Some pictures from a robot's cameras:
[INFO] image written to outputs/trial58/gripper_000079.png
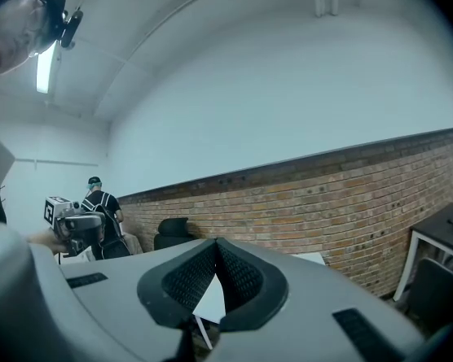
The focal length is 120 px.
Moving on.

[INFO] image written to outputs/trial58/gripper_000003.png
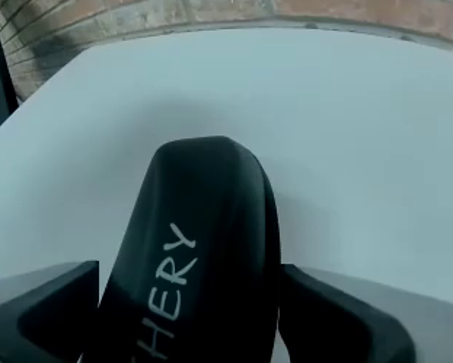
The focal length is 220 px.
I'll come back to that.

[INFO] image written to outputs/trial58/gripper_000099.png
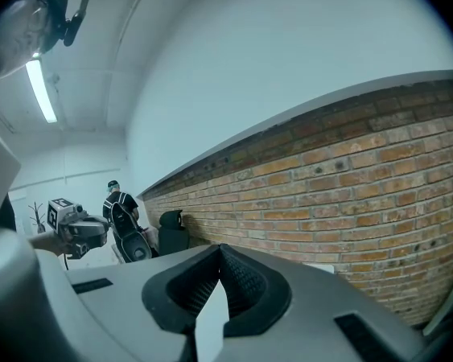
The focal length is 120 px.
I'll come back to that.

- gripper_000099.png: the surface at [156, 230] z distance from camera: 186.8cm
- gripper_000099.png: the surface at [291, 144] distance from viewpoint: 49.0cm
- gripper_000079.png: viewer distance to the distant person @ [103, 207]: 100.5cm
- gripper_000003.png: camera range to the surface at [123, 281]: 8.8cm
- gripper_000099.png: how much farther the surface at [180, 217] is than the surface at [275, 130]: 47.3cm
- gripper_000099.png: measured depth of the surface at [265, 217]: 61.5cm
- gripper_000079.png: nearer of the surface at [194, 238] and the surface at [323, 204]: the surface at [323, 204]
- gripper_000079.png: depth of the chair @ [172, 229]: 100.5cm
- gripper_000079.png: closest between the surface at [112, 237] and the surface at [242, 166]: the surface at [242, 166]
